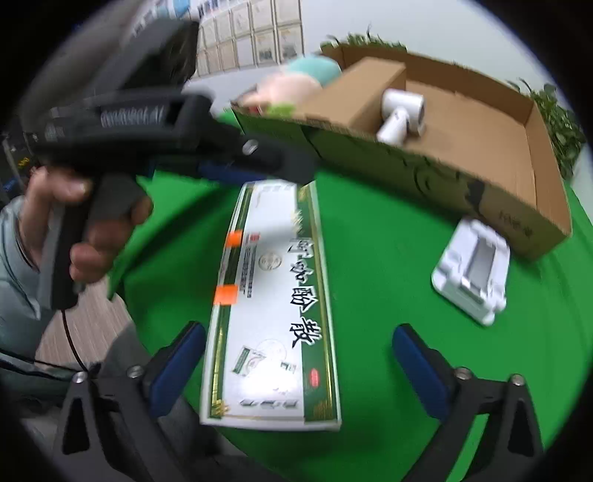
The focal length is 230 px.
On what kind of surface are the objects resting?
A bright green tabletop.
Check whether the point at (201, 79) lies at a greater depth than the point at (341, 395). Return a boolean.
True
quick check: the low cardboard tray near (426, 174) or the point at (436, 393) closer to cam?
The point at (436, 393).
distance the white hair dryer near (400, 115) and the low cardboard tray near (426, 174)
11.1 cm.
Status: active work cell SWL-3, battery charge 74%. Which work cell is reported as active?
Work cell SWL-3.
Which is closer: the white folding stand near (471, 274), the white hair dryer near (400, 115)?
The white folding stand.
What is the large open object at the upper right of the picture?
An open cardboard box.
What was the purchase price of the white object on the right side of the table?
The price cannot be determined from the photograph.
